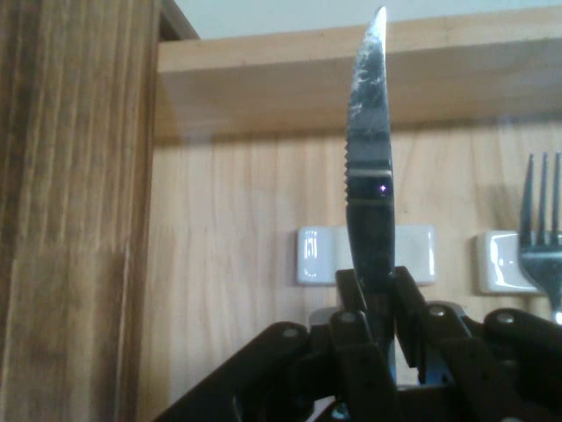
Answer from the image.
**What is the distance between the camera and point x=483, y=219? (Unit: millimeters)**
294

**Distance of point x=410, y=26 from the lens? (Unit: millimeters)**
238

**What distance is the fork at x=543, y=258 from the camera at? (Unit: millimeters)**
265

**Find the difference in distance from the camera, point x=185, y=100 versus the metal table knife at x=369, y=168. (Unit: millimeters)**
118

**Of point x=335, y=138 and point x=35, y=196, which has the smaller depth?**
point x=35, y=196

